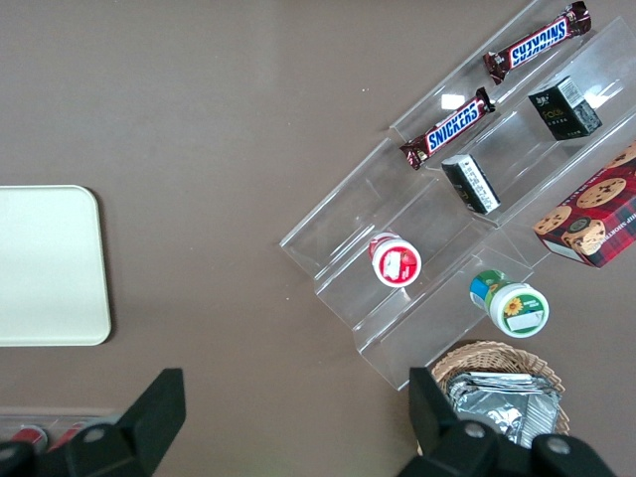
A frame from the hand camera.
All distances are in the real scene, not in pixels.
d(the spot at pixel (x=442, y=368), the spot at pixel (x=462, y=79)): 0.434 m
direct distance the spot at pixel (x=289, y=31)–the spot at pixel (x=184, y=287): 0.416 m
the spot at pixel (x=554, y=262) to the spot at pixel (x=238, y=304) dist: 0.501 m
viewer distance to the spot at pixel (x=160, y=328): 0.636 m
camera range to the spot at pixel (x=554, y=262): 0.620 m
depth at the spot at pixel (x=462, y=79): 0.567 m
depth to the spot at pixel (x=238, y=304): 0.628 m
